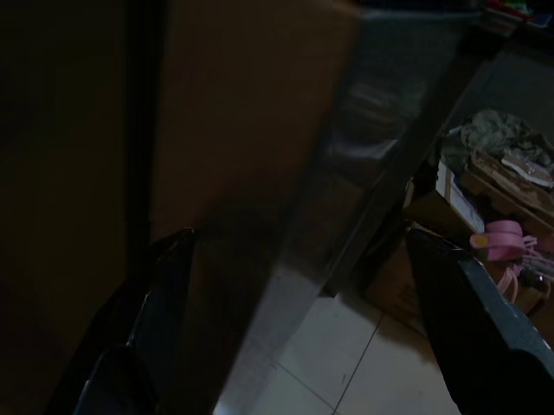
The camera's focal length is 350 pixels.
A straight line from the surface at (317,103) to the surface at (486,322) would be 5 centimetres long.
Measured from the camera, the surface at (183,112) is 8 centimetres away.
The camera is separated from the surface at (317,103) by 7 centimetres.
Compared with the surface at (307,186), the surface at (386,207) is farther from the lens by 73 centimetres.
